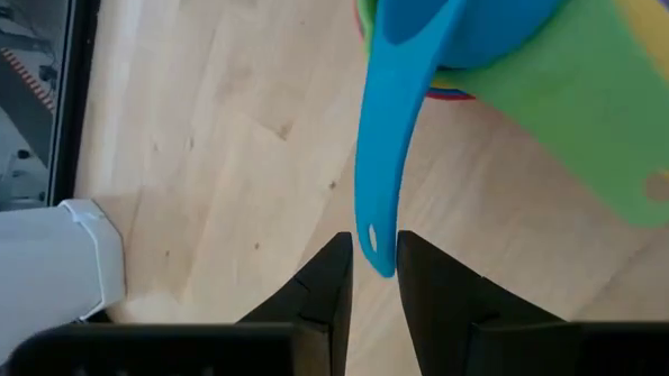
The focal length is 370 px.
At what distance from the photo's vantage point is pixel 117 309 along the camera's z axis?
0.408 m

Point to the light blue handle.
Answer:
(388,127)

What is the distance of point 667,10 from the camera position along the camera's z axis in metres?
0.131

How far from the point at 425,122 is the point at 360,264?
94mm

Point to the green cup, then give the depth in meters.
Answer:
(589, 104), 0.141 meters

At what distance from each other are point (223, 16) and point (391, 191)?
8.61 inches

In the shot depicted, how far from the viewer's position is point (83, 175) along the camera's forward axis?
0.408 metres

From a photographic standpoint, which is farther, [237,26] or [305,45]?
[237,26]

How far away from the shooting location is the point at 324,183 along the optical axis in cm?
23.1

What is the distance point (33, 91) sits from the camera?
2487 millimetres

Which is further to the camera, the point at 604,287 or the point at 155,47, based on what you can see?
the point at 155,47

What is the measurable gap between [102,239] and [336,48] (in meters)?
0.310

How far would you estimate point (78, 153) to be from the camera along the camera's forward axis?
0.406 m

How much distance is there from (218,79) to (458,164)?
184 millimetres

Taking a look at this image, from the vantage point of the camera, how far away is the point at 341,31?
0.210 meters

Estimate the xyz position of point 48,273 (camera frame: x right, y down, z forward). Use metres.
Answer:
(-0.255, 0.076, 0.330)

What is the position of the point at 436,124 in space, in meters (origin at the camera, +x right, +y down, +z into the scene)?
(0.053, -0.033, 0.187)

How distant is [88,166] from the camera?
401 millimetres

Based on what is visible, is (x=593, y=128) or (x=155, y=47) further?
(x=155, y=47)
